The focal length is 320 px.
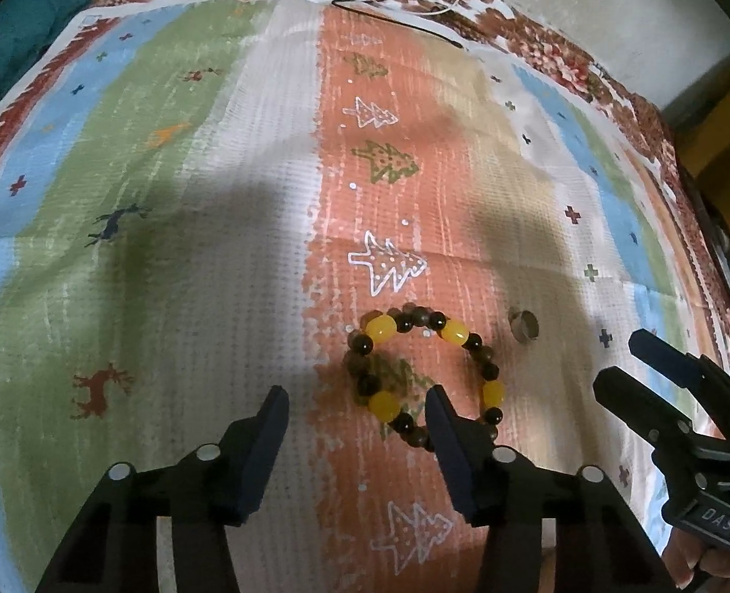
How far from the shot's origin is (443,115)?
9.49 inches

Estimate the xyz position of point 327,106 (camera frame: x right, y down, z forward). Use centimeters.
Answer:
(-2.6, -13.9, 20.1)

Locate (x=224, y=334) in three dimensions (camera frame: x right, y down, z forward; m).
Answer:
(-0.060, 0.016, 0.127)

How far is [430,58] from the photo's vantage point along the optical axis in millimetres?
285

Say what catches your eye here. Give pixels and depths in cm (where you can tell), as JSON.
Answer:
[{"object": "beaded bracelet", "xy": [424, 368]}, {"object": "cloth", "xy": [172, 285], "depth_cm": 12.5}]

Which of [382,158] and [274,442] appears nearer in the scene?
[274,442]

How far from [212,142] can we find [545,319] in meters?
0.238

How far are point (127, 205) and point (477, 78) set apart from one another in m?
0.387

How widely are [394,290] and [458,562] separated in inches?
5.85

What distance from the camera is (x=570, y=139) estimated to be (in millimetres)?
335

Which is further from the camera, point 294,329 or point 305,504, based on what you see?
point 294,329

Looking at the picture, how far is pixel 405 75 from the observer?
24.9 centimetres

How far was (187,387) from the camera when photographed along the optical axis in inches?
4.45

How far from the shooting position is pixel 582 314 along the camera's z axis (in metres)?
0.203

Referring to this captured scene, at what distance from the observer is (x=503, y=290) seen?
184 millimetres

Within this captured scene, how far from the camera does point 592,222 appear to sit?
0.251 metres

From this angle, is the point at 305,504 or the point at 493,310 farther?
the point at 493,310

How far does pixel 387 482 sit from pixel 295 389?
59 mm
